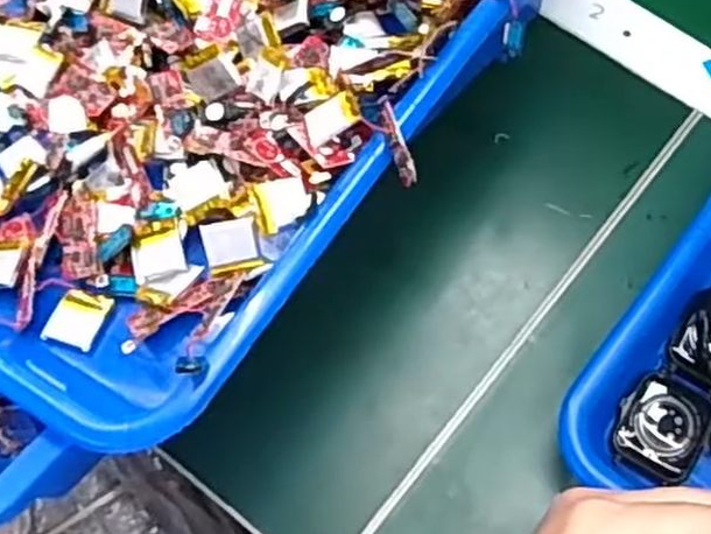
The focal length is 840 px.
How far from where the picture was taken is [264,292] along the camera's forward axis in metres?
0.307

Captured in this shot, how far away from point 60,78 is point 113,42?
1.05 inches

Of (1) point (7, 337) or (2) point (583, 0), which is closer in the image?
(1) point (7, 337)

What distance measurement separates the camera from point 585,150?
0.420 metres

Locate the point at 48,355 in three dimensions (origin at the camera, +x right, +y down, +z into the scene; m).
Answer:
(-0.109, 0.032, 0.338)

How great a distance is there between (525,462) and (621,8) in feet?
0.852

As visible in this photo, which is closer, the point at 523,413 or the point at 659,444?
the point at 659,444

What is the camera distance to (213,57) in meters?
0.369

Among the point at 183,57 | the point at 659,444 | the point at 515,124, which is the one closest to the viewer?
the point at 659,444

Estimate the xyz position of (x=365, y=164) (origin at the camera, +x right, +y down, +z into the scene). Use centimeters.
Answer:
(0.6, -3.8, 32.0)

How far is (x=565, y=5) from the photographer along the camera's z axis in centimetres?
45.4

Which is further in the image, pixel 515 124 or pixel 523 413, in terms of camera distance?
pixel 515 124

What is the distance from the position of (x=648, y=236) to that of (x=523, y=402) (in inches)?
4.13

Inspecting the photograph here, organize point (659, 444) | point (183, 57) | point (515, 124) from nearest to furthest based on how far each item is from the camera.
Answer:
point (659, 444) → point (183, 57) → point (515, 124)

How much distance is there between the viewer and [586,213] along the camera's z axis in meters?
0.405

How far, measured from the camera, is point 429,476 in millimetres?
365

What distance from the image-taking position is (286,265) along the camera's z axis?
310 mm

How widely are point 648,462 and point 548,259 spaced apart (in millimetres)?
111

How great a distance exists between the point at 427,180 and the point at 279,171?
0.360ft

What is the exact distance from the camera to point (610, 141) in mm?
420

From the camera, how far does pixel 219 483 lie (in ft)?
1.248

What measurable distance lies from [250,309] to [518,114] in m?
0.201

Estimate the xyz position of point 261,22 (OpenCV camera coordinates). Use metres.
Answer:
(-0.037, -0.104, 0.372)
